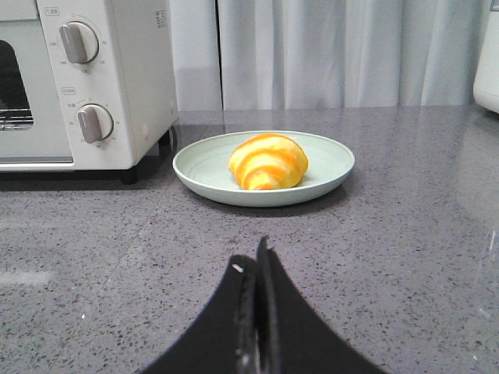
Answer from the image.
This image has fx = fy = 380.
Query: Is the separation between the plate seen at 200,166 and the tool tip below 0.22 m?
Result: No
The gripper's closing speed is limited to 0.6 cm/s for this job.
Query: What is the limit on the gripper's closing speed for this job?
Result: 0.6 cm/s
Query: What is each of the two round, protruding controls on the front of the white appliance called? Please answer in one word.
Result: Knob
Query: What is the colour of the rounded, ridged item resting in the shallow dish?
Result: The item is orange and yellow.
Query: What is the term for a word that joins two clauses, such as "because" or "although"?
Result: A conjunction
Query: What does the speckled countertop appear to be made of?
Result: Granite or similar stone
